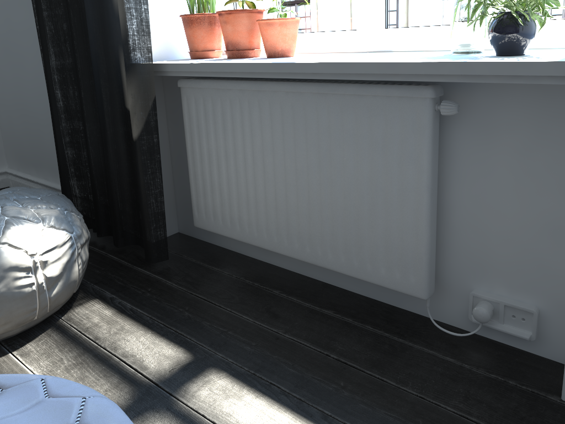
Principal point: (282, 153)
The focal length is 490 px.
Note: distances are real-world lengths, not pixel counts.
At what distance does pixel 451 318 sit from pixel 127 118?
1.33 m

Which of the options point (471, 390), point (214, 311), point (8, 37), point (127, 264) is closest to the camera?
point (471, 390)

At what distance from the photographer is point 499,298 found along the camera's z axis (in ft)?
4.24

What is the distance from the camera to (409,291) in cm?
138

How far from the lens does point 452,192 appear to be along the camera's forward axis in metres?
1.33

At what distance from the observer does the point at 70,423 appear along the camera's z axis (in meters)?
0.65

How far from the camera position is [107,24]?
1.80 meters

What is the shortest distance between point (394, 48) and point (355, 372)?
108 centimetres

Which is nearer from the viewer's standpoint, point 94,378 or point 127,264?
point 94,378

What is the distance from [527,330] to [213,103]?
3.89ft

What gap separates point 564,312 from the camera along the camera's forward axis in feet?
3.96

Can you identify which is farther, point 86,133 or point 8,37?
point 8,37

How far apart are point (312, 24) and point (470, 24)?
0.80 metres

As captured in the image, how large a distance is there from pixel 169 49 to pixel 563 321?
1.69m

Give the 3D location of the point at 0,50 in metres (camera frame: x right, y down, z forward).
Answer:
(-1.60, -0.59, 2.76)

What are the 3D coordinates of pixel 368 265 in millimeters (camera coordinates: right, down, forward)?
(256, 332, 1452)

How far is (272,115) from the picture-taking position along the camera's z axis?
1.57 meters

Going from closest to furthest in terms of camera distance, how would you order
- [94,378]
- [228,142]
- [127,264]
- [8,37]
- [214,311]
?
[94,378], [214,311], [228,142], [127,264], [8,37]

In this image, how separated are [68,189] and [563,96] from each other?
195 cm

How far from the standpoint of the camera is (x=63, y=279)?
5.01ft

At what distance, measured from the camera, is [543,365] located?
4.05 feet

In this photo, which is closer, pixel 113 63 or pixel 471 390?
pixel 471 390

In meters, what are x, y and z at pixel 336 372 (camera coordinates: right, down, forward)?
(0.14, 0.56, 1.25)
